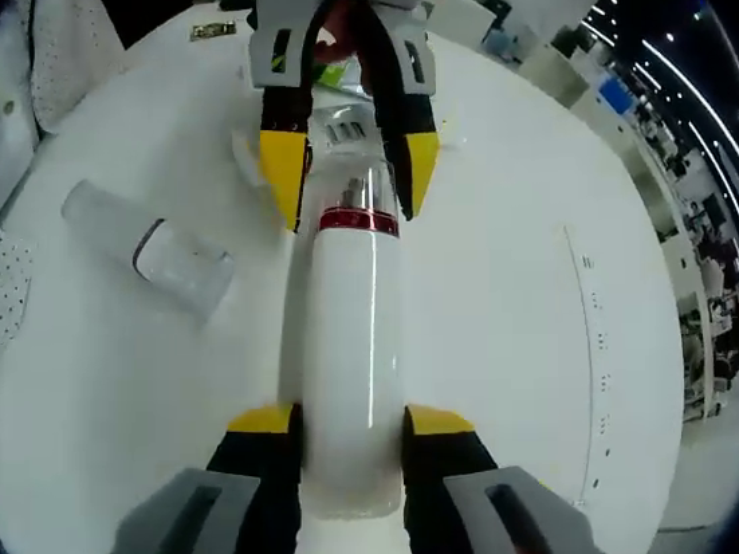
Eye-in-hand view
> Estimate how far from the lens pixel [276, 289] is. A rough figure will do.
14 cm
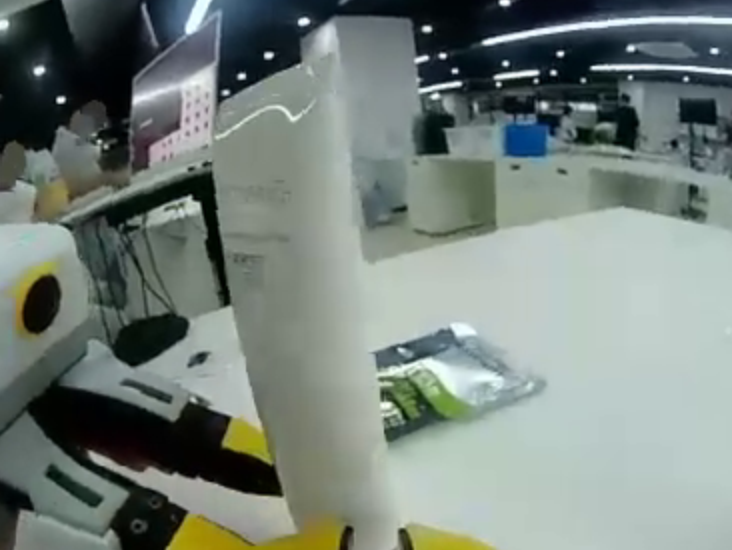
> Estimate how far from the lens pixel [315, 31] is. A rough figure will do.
466 cm
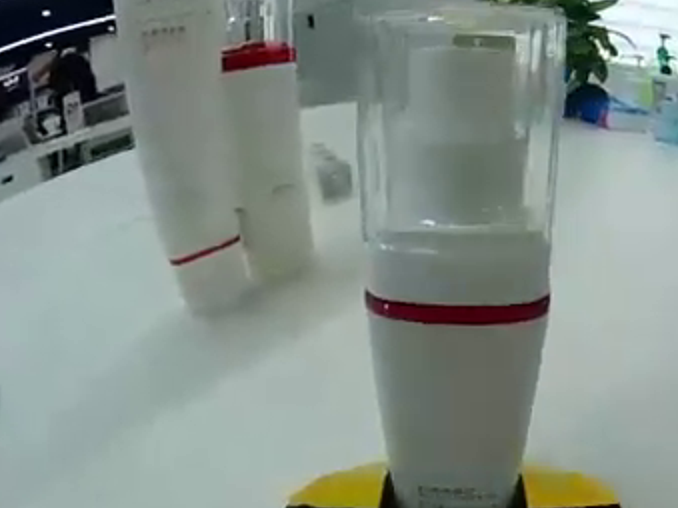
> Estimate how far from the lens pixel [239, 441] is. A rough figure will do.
14 cm
